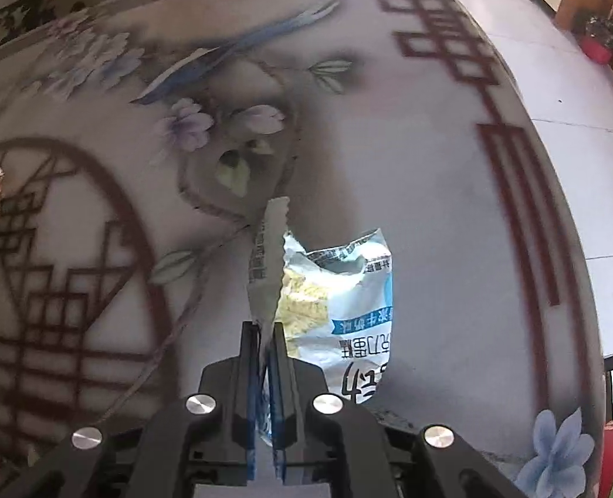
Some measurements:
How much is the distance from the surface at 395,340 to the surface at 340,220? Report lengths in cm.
The distance separating the surface at 395,340 and the surface at 340,220 is roughly 6.8 cm.
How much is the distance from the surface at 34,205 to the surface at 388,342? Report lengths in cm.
The distance separating the surface at 34,205 and the surface at 388,342 is roughly 24.9 cm.
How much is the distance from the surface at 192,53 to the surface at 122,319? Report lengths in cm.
The distance separating the surface at 192,53 and the surface at 122,319 is roughly 22.1 cm.
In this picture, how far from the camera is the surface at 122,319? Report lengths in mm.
From where the picture was taken, the surface at 122,319 is about 174 mm away.
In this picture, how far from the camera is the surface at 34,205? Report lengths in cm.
In camera coordinates, the surface at 34,205 has a depth of 20.7 cm.
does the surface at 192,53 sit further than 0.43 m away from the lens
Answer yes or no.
no
